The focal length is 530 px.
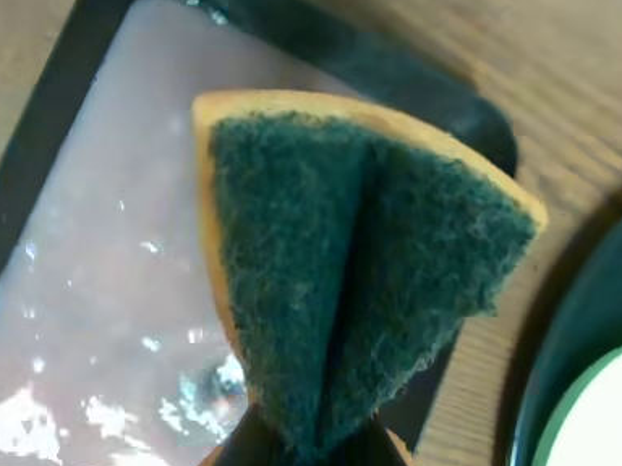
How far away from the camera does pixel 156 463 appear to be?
0.744 feet

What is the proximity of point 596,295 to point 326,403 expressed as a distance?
10.40 inches

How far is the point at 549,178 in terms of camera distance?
284 millimetres

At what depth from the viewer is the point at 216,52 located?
229 mm

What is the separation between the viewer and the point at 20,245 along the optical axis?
208 millimetres

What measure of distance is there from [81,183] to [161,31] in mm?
73

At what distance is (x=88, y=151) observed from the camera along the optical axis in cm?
21.5

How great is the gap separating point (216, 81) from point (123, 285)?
96 millimetres

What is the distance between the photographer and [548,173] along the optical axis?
28.3 cm

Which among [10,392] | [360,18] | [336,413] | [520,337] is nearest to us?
[336,413]

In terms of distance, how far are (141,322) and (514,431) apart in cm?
19.3

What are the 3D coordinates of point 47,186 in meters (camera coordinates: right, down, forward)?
(-0.106, -0.019, 0.211)

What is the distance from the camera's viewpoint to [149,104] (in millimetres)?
222

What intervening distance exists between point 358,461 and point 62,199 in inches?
7.38

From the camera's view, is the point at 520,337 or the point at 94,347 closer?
the point at 94,347

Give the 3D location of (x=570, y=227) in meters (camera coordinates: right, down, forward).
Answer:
(0.143, -0.003, 0.288)

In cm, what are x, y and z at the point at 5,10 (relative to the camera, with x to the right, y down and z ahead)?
(-12.3, -9.0, 20.8)

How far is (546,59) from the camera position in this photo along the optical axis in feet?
0.925

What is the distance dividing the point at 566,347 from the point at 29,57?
293mm

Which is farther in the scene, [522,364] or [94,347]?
[522,364]

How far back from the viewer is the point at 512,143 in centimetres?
22.9

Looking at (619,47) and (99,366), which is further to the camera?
(619,47)

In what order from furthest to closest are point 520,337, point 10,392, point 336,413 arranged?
1. point 520,337
2. point 10,392
3. point 336,413
